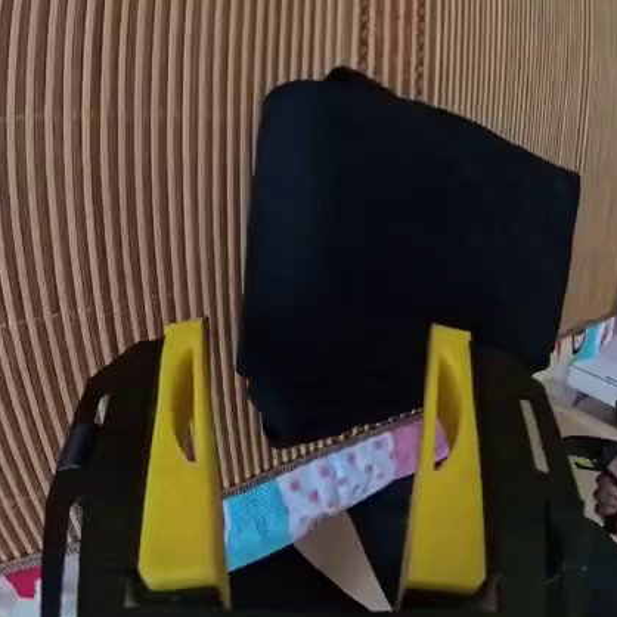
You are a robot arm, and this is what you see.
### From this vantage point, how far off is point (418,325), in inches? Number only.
8.1

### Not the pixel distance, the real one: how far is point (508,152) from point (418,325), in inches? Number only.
4.5

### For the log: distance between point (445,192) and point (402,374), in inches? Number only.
3.7

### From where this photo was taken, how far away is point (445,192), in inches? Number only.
7.5

